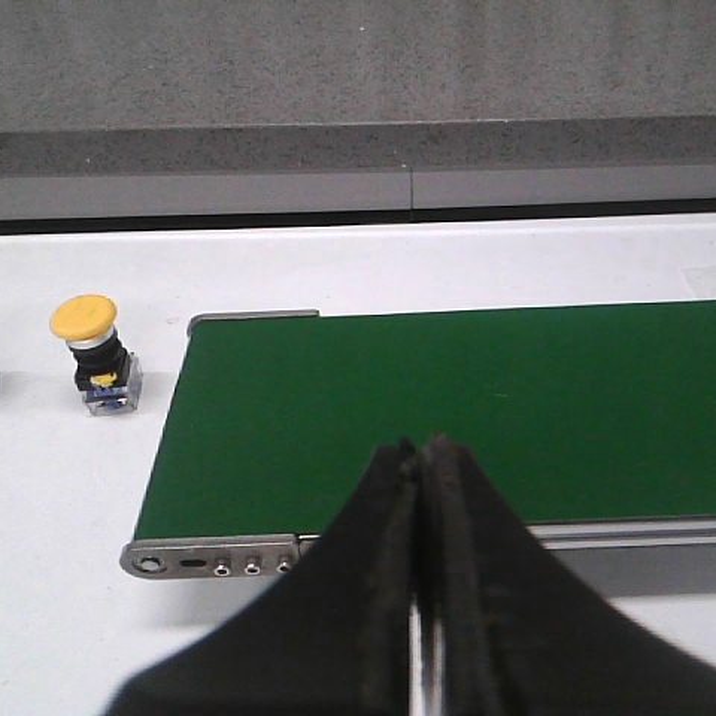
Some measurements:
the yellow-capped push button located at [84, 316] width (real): 3.6 cm
